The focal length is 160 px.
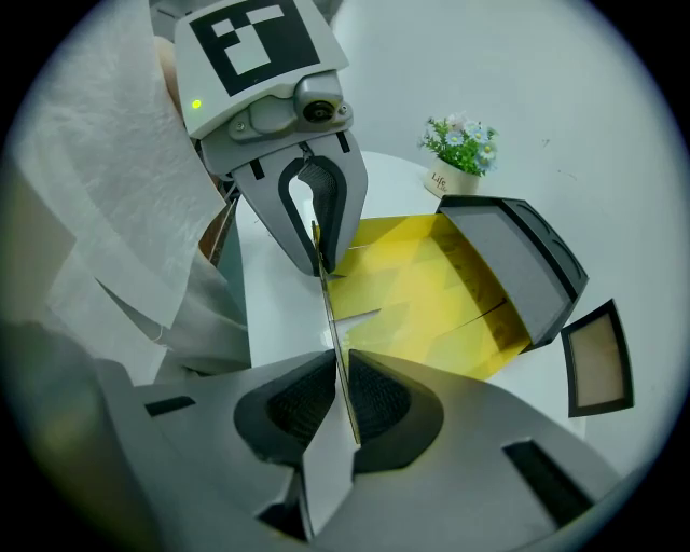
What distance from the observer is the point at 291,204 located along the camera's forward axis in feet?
0.364

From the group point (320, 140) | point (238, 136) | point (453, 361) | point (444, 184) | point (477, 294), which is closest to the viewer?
point (238, 136)

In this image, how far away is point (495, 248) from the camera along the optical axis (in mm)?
154

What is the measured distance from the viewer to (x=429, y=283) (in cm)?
18.6

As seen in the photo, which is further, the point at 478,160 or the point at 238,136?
the point at 478,160

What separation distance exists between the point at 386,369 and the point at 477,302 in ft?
0.563

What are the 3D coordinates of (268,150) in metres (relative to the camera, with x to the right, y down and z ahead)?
(-0.049, -0.079, 0.085)

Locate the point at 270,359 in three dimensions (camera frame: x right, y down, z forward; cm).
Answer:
(-7.9, 9.2, 15.2)

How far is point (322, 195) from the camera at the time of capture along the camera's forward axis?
0.141m

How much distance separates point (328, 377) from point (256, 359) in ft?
0.346

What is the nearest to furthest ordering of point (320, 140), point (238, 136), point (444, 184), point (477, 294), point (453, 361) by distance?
point (238, 136)
point (320, 140)
point (453, 361)
point (477, 294)
point (444, 184)

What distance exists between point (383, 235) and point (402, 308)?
97mm

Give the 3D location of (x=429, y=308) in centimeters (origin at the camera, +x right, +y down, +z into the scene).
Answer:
(9.4, 4.1, 16.8)

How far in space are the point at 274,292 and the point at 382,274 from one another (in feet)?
0.445

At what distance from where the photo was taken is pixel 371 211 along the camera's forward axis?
0.291 metres

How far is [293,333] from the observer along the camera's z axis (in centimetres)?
16.7

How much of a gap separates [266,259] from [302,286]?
0.077 metres

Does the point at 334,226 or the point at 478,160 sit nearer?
the point at 334,226

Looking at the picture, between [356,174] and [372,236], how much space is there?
0.324ft

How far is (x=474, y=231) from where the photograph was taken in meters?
0.171

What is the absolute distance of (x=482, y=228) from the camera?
0.175 meters

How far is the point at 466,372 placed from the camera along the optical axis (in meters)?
0.135
